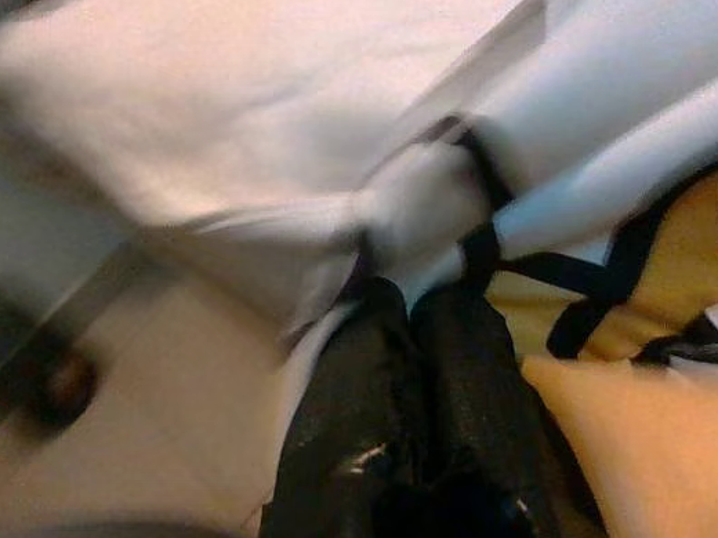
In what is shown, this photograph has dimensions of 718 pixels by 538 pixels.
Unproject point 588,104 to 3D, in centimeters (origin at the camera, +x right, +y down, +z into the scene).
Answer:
(3.3, -2.4, 8.0)

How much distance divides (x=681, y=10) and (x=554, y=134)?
0.87 inches

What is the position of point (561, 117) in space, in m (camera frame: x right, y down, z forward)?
(0.029, -0.022, 0.081)

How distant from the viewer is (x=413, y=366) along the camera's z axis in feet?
0.236

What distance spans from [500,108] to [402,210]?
2.1 centimetres

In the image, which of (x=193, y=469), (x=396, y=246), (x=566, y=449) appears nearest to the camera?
(x=566, y=449)

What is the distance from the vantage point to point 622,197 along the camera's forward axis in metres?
0.080

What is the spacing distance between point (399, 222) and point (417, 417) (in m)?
0.033

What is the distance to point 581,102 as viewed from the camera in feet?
0.262

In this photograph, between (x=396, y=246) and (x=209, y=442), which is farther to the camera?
(x=209, y=442)

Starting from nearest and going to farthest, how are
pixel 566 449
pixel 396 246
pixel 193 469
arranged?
pixel 566 449, pixel 396 246, pixel 193 469

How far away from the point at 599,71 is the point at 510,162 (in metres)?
0.017

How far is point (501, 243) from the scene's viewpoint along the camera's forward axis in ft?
0.299

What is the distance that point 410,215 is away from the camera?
88 mm

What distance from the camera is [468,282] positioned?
0.298 feet

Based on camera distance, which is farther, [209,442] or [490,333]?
[209,442]

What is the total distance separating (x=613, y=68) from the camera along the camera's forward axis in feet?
0.252

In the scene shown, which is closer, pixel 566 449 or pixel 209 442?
pixel 566 449

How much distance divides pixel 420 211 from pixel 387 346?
25 millimetres

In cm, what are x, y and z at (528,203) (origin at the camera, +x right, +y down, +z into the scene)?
(2.7, -1.0, 8.9)

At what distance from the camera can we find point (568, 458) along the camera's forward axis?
64 mm

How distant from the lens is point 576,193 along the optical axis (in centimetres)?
8.4
